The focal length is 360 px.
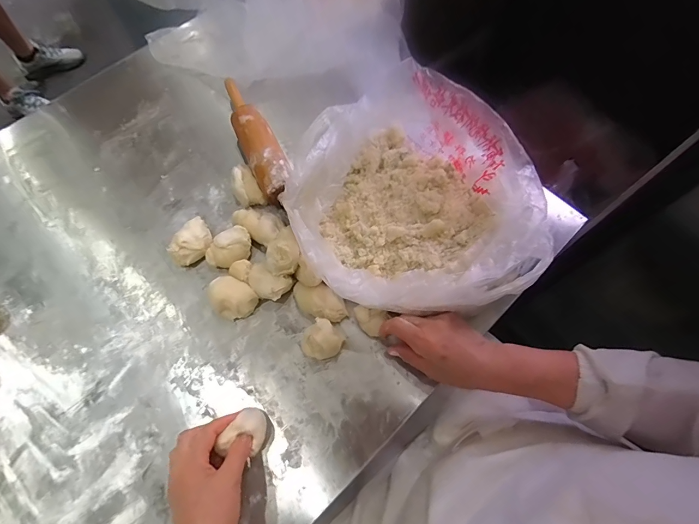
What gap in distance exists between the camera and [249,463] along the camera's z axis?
0.42 metres

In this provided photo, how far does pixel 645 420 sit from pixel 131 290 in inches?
24.71

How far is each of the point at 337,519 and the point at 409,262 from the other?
0.36 meters

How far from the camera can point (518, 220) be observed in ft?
1.38

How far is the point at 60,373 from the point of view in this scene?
46.9 centimetres

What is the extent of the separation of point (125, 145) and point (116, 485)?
509 mm

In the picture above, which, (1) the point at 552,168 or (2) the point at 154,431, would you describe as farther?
(1) the point at 552,168

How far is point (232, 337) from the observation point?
48.4 centimetres

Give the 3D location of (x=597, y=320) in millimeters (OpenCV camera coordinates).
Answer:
(642, 153, 910)

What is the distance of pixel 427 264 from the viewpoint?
0.46 m

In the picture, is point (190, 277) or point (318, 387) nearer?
point (318, 387)

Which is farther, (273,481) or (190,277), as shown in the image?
(190,277)

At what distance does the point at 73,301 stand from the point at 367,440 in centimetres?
44.1

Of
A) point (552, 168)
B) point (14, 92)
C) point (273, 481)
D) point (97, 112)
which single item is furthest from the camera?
point (14, 92)

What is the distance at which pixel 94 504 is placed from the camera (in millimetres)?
410

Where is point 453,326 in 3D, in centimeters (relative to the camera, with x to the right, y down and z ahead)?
(12.0, 7.5, 40.8)

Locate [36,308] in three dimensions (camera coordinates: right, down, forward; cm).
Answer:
(-42.8, 6.5, 50.4)

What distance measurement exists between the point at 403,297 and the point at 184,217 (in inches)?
14.46

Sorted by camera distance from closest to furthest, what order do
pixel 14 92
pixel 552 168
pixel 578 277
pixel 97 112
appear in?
pixel 97 112 < pixel 578 277 < pixel 552 168 < pixel 14 92

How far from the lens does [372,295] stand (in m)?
0.39

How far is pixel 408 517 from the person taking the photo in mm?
405

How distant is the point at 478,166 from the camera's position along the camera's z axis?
1.620 ft

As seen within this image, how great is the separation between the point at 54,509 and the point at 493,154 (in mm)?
678
